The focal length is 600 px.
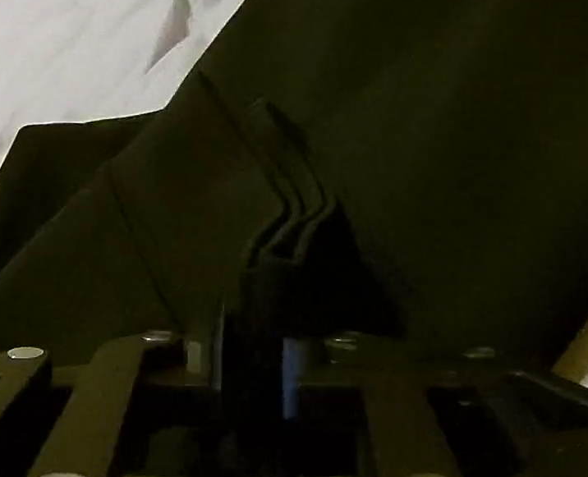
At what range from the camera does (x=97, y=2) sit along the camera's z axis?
0.481 m

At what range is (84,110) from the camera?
388 millimetres

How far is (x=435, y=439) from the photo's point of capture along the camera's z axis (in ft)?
0.231

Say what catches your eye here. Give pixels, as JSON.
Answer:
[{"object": "black garment", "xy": [539, 26]}]

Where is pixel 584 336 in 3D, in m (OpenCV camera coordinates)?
(0.065, 0.023, 0.125)

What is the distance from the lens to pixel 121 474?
0.208ft

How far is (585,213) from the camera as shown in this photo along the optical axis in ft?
0.408

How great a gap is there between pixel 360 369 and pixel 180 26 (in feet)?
1.075

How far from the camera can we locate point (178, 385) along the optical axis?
3.52 inches

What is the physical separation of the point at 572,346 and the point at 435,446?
0.237 feet

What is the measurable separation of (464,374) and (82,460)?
54mm

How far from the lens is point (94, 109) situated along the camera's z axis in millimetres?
379

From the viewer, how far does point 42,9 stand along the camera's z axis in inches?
23.81

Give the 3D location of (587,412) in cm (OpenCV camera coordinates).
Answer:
(4.1, 2.5, 7.6)
